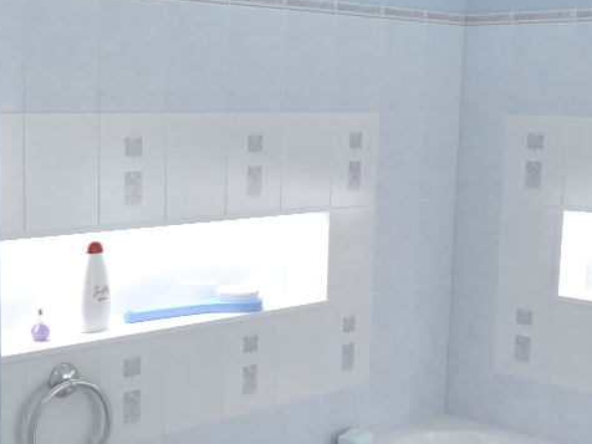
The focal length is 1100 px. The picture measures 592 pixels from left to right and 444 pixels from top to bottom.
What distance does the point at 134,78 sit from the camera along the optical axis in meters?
3.20

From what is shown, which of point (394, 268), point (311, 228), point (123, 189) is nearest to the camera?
point (123, 189)

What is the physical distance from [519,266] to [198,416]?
1.46 metres

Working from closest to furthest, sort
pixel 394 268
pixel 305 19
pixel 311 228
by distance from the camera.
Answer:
1. pixel 305 19
2. pixel 311 228
3. pixel 394 268

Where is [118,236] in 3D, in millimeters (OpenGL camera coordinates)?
(-560, -47, -3453)

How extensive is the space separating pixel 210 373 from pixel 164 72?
3.21 feet

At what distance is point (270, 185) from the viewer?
3.66m

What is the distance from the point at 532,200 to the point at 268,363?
4.02 feet

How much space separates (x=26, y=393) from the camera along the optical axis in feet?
9.91

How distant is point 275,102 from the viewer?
3.64 metres

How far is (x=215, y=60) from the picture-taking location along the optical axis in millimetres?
3428

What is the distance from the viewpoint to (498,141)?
4.30m

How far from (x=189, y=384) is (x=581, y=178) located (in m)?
1.63

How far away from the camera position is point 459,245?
4452 millimetres

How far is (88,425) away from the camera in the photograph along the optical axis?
319 cm

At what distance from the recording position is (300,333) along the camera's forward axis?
12.6 feet

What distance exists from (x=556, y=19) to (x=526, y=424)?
1.52 metres

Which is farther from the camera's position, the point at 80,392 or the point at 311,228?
the point at 311,228

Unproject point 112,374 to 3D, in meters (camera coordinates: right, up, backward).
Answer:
(-0.55, -0.46, -3.24)

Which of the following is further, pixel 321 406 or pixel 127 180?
pixel 321 406

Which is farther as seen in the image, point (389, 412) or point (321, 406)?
point (389, 412)

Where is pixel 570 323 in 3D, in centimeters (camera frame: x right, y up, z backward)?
(101, -38, -414)

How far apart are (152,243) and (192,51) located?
638 mm
